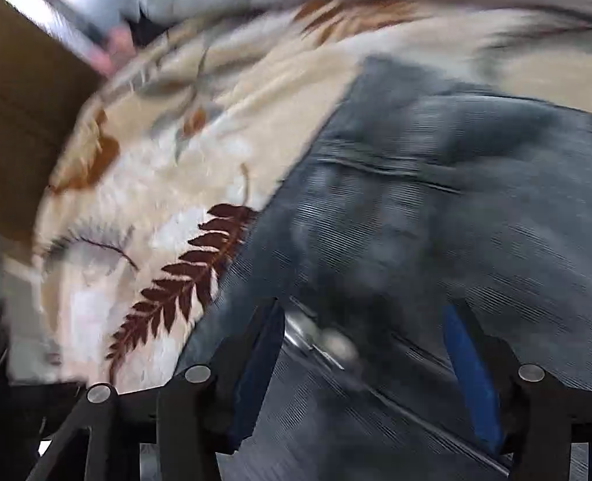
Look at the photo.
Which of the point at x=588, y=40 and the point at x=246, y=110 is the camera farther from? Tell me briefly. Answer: I'd go with the point at x=246, y=110.
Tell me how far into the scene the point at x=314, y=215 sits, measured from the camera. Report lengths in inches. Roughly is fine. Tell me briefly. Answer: Looks like 7 in.
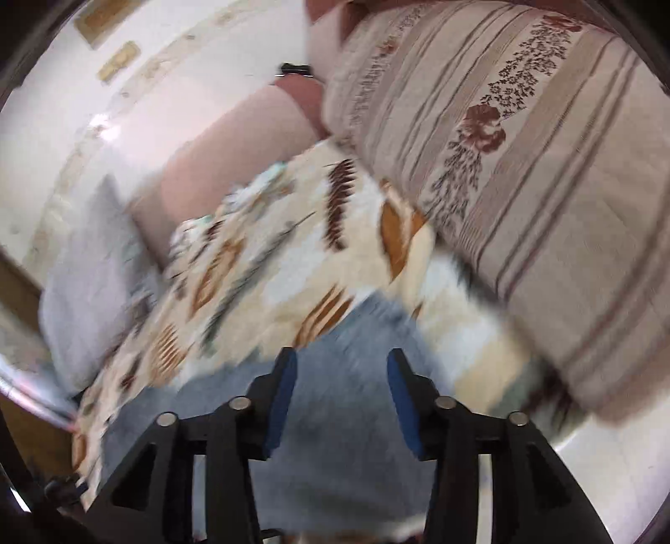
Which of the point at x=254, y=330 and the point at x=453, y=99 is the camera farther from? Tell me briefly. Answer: I'd go with the point at x=254, y=330.
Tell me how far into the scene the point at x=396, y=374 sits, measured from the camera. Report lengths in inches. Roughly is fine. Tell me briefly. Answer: Looks like 4 in.
